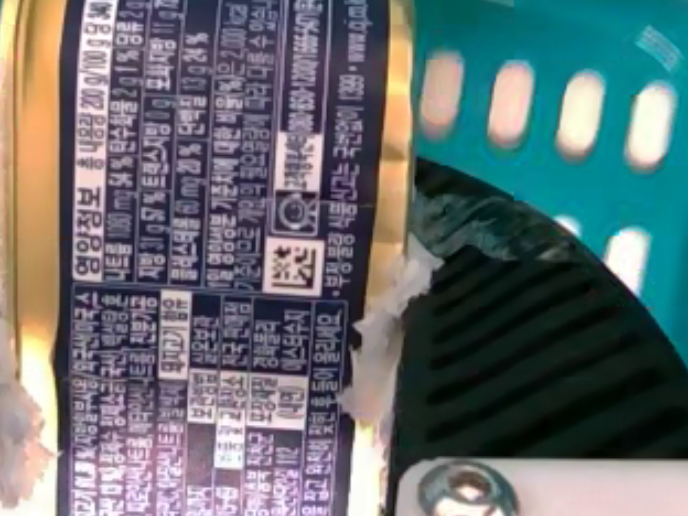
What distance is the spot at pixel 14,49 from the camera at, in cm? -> around 9.4 cm
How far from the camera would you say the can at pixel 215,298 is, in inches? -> around 4.0 in
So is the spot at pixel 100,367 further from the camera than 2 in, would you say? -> yes
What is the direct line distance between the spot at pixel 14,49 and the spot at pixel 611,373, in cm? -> around 7.4 cm
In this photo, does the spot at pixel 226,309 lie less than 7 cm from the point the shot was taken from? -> no
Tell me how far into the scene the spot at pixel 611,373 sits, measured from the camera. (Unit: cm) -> around 9.2 cm
